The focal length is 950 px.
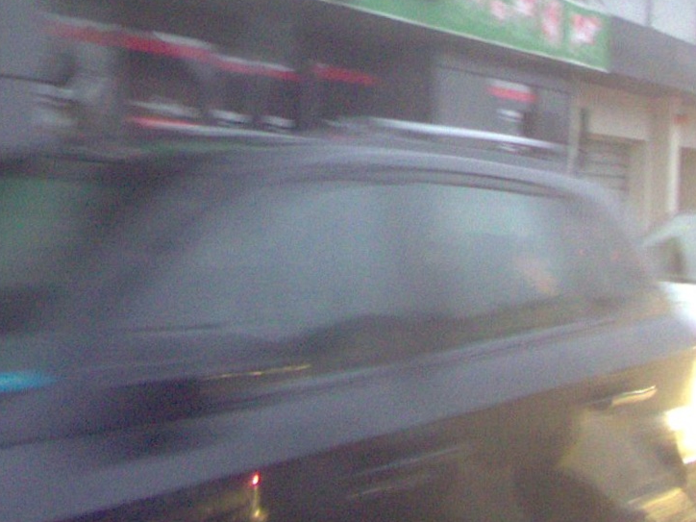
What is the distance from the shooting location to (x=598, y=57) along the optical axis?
11425mm

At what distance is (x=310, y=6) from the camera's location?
7994 millimetres

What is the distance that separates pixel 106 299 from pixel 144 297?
158 millimetres

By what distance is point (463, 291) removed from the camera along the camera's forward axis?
11.5ft

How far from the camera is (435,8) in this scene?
341 inches

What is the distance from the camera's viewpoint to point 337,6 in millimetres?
8013

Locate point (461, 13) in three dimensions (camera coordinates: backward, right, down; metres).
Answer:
(-9.02, 0.98, -2.17)

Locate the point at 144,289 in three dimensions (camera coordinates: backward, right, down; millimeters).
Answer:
(-3189, -690, 98)

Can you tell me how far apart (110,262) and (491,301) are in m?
1.33

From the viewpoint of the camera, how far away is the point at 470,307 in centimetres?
348

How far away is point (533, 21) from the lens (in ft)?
33.5

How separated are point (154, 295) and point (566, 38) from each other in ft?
28.0

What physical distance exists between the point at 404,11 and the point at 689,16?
456 inches

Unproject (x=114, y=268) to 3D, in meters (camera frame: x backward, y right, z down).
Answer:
(-3.33, -0.83, 0.03)

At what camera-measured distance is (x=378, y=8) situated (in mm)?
7958

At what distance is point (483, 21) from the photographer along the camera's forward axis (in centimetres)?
936

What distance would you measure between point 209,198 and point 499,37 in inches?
321
